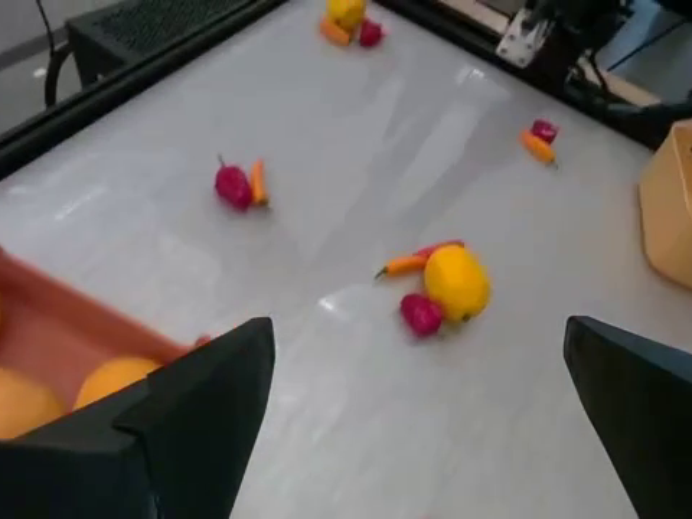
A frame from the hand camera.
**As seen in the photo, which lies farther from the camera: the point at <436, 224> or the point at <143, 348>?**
The point at <436, 224>.

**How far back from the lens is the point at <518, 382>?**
Approx. 37.8 cm.

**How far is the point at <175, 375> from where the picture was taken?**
Approx. 7.9 cm.

